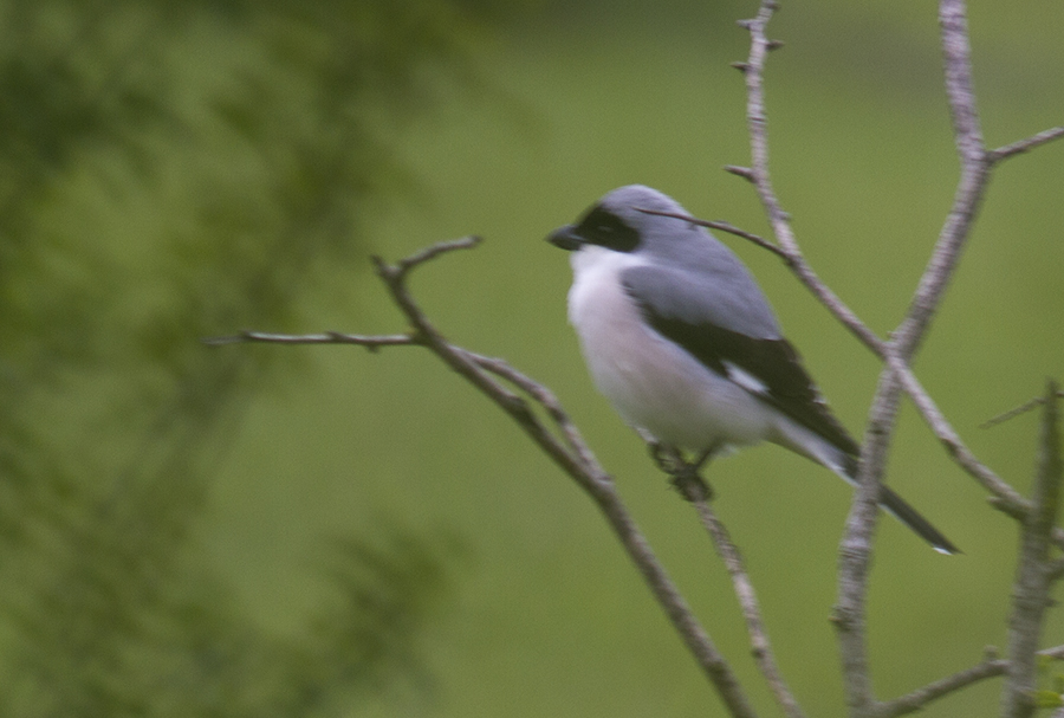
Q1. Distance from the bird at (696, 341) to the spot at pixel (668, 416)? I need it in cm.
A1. 3.3 cm

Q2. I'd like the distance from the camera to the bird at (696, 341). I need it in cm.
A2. 66.0 cm

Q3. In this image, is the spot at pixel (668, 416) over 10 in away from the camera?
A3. yes

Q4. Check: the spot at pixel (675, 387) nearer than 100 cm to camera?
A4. yes

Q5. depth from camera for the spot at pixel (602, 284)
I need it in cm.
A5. 67.0 cm

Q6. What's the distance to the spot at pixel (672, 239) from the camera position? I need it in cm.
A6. 69.1 cm

